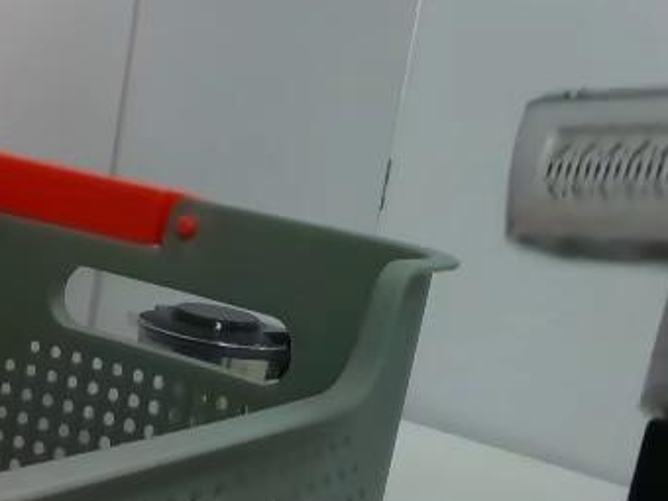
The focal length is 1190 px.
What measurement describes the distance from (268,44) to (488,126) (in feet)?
0.80

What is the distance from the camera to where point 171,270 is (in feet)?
1.52

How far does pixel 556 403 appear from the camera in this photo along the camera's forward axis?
93.7cm

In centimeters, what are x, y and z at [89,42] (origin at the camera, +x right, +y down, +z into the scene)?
(-12.8, -10.9, 62.8)

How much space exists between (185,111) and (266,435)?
1.532 ft

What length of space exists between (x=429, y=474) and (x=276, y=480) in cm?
55.0

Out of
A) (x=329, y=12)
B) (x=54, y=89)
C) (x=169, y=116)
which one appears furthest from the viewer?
(x=329, y=12)

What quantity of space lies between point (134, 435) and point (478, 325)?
1.764ft

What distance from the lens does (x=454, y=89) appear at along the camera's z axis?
38.56 inches

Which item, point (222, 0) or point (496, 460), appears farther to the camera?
point (496, 460)

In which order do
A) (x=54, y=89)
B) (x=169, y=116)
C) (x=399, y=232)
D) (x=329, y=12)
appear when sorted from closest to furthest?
1. (x=54, y=89)
2. (x=169, y=116)
3. (x=329, y=12)
4. (x=399, y=232)

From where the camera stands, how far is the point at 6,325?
490 mm

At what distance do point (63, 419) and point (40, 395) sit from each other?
14mm

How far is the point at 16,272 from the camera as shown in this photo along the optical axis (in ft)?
1.60

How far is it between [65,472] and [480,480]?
659 mm

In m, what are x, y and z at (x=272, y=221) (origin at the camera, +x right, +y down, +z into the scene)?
(-0.023, -0.011, 0.440)

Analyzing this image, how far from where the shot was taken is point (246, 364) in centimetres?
60.1

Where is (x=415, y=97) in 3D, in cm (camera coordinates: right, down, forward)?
(6.7, -12.7, 99.7)

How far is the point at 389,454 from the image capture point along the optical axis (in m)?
0.38

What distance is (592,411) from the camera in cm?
92.4

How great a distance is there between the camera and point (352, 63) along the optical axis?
913 mm

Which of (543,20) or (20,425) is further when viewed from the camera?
(543,20)

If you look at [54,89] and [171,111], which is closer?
[54,89]
